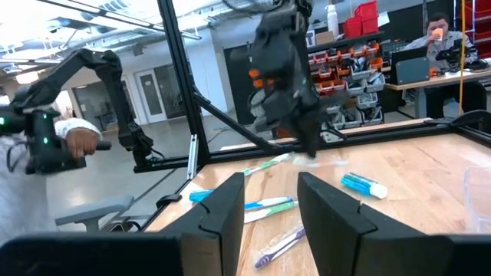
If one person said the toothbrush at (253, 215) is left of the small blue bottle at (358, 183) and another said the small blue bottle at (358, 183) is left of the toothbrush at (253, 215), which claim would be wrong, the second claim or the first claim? the second claim
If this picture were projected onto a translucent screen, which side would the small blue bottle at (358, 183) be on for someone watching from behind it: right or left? left
